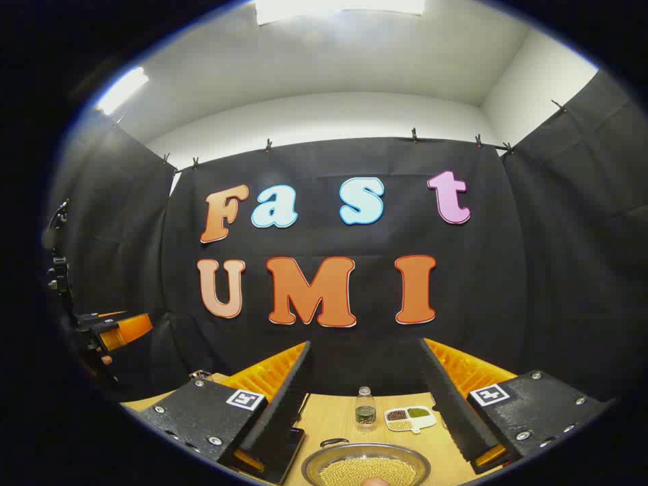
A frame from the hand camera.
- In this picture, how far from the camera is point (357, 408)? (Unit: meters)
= 0.410
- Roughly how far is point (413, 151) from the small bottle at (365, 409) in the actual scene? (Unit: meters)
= 1.173
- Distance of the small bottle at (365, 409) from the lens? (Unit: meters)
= 0.404
